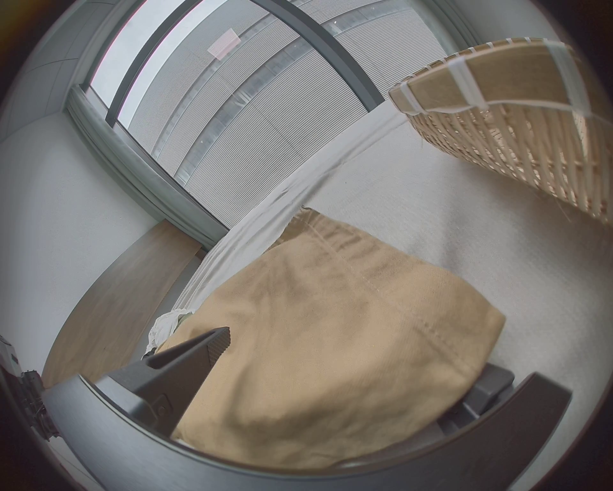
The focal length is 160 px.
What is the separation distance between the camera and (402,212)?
0.367 ft

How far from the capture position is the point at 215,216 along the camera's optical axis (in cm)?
117.9

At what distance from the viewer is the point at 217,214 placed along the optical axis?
1.177m

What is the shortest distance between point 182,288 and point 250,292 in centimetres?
115.1

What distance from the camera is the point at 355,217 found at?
6.07 inches

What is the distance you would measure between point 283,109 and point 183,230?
1122mm

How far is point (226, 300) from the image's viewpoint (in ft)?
0.520

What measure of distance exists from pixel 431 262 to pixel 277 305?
3.94 inches

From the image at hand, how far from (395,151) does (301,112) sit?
0.953m

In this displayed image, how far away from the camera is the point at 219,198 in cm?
112.7

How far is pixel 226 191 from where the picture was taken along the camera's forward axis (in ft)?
3.609

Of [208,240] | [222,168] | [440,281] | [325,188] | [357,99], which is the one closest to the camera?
[440,281]

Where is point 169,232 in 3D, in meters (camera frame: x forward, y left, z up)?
(1.038, 1.045, 0.102)

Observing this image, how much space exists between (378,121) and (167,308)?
1.348m

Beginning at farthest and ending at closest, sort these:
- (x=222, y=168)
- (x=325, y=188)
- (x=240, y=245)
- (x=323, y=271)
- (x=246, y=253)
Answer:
(x=222, y=168) > (x=240, y=245) > (x=246, y=253) > (x=325, y=188) > (x=323, y=271)

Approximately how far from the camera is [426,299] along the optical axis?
0.062 meters

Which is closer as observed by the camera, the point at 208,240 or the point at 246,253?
the point at 246,253

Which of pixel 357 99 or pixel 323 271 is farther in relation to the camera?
pixel 357 99

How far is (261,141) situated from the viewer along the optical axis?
94.0 centimetres

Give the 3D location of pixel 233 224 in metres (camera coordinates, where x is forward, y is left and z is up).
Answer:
(1.196, 0.555, 0.166)

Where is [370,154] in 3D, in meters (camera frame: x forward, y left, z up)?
(0.238, -0.105, 0.149)

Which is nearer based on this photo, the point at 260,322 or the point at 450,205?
the point at 450,205

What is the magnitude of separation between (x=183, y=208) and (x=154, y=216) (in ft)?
1.077
